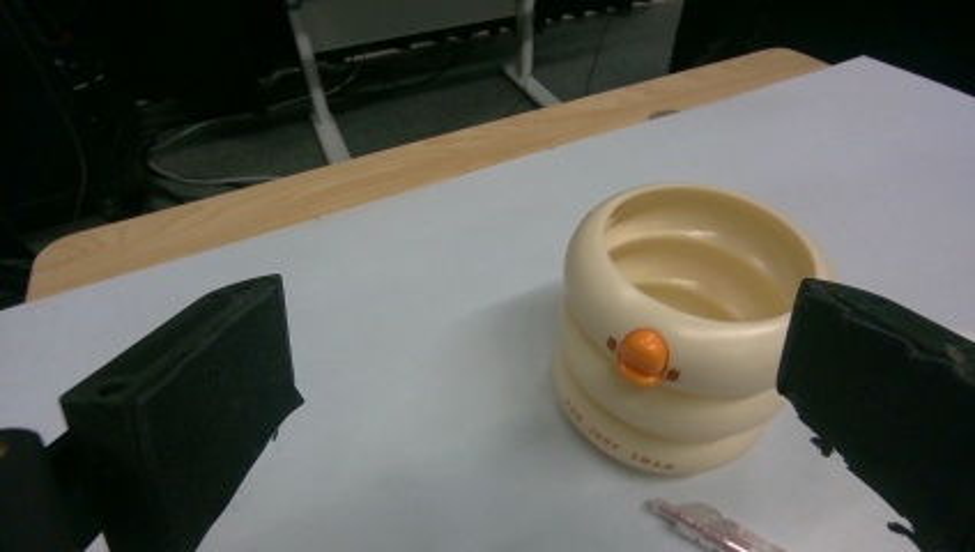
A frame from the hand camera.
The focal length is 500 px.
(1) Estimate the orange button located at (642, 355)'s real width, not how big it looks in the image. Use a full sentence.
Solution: A gripper closing on the orange button located at (642, 355) needs an opening of about 1.7 centimetres.
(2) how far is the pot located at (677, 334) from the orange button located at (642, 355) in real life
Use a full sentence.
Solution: Between the orange button located at (642, 355) and the pot located at (677, 334), the distance is 1.3 centimetres.
